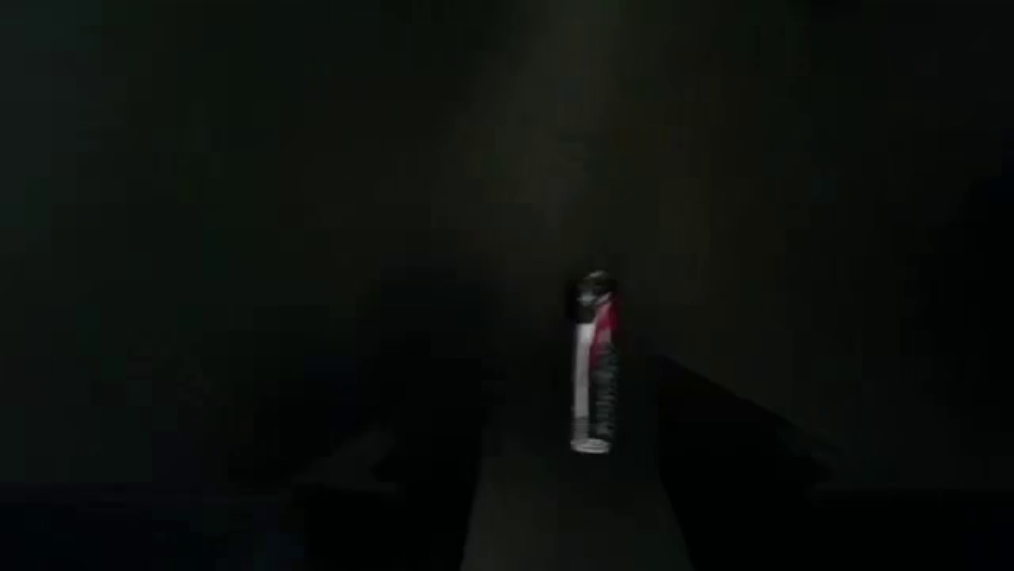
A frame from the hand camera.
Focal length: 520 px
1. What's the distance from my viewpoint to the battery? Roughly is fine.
0.13 metres
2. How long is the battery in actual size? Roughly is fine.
0.05 metres
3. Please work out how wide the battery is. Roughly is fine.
0.01 metres
